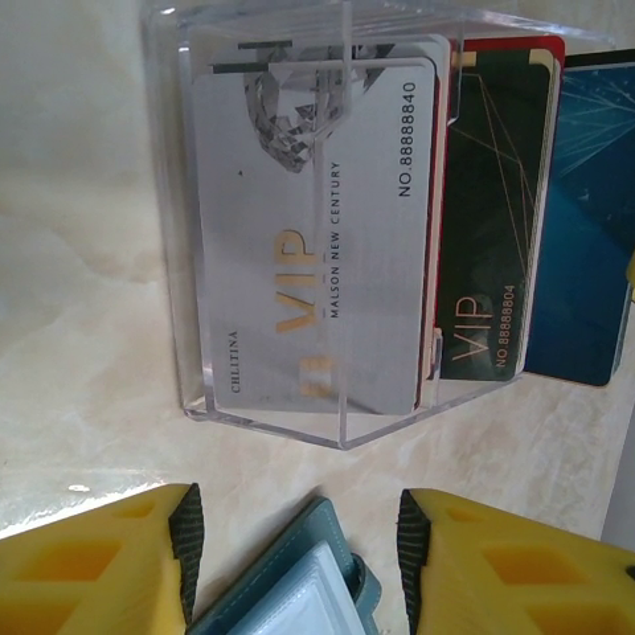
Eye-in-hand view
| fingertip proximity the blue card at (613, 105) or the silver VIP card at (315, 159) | silver VIP card |
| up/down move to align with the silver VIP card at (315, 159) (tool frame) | up by 52 mm |
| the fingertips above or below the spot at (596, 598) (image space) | above |
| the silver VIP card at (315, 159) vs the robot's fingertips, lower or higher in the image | higher |
